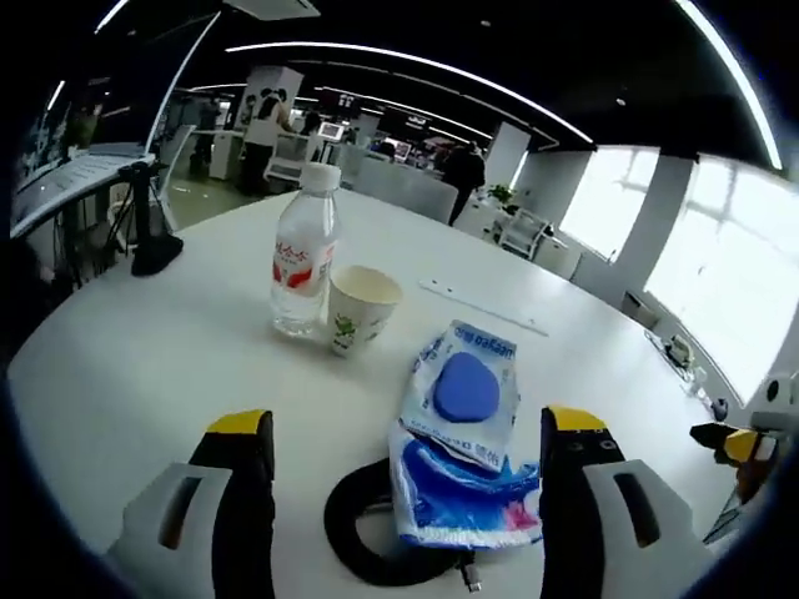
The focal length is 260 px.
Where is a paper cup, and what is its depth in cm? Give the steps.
Pixel: (378, 293)
Opposite edges: (361, 347), (367, 269)
Span in pixels = sqrt((367 - 361)**2 + (347 - 269)**2) = 78 px
True span ~ 8.1 cm
Distance from the camera = focal length * true span / span in pixels = 260 * 8.1 / 78 = 27.0 cm
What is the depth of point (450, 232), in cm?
90.7
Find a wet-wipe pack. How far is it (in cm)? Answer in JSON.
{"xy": [462, 396], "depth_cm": 25.8}
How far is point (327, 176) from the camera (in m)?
0.191
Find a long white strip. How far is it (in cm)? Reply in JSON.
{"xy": [478, 77], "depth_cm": 284.0}
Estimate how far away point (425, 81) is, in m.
3.918
